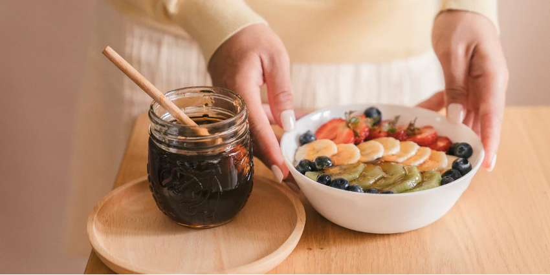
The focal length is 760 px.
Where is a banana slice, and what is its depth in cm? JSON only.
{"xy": [316, 150], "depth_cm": 62.3}
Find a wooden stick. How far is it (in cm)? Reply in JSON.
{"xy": [152, 90], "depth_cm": 52.9}
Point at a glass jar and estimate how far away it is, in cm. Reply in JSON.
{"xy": [200, 159], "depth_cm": 52.7}
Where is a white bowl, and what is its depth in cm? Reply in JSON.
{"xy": [384, 205], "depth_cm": 53.4}
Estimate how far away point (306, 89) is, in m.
0.871
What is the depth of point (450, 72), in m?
0.706
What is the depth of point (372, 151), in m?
0.620
